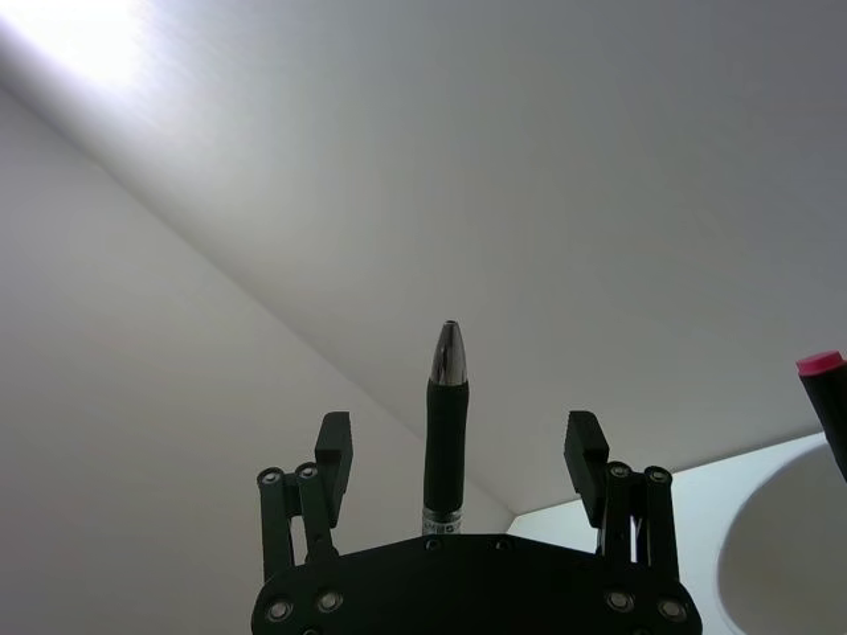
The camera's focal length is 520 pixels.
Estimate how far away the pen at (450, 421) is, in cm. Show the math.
Real size ≈ 1.1 cm
Edges: (427, 421), (466, 422)
Apparent size = √((466 − 427)² + (422 − 421)²) = 39 px
Depth = focal length × real size / apparent size = 520 × 1.1 / 39 = 14.7 cm
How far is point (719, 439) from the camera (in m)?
0.478
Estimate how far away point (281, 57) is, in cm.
48.4
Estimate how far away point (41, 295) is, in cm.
80.9
